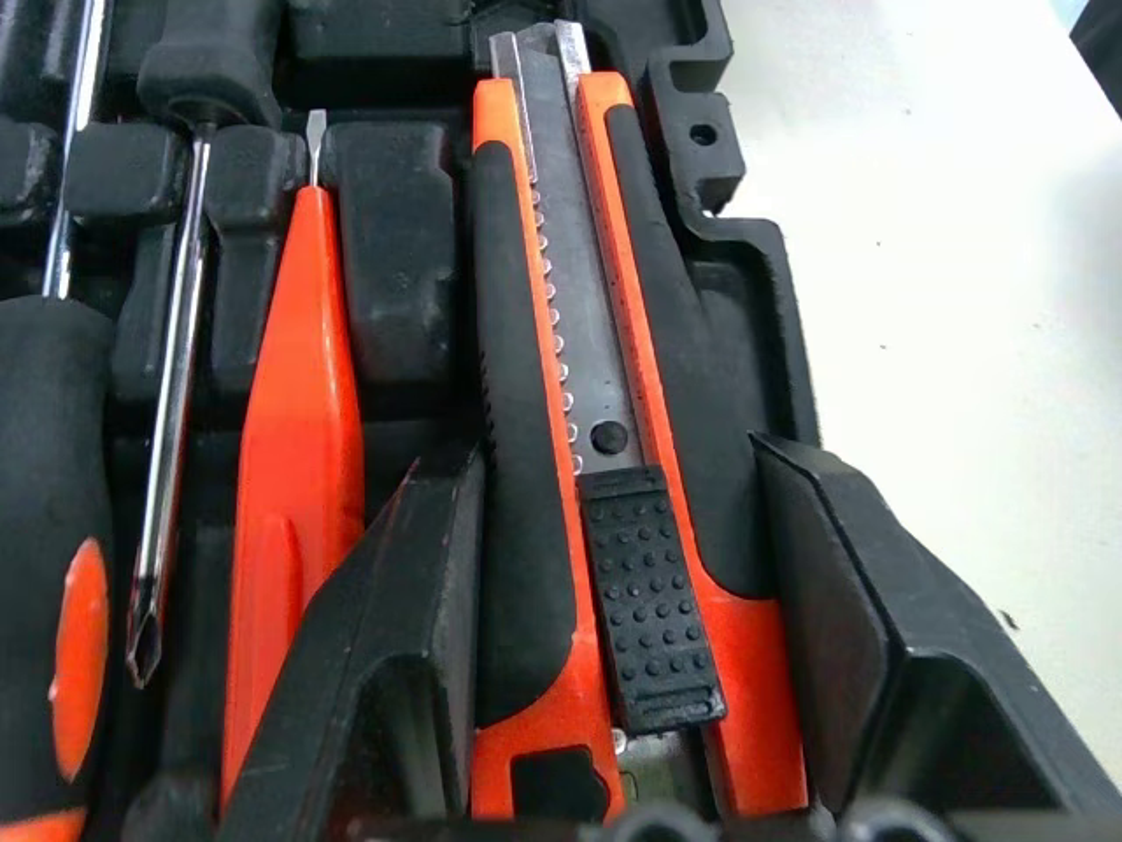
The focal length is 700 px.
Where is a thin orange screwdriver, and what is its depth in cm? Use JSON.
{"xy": [302, 437], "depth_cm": 9.2}
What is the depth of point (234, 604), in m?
0.083
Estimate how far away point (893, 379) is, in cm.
13.1
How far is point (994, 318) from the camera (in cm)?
13.8
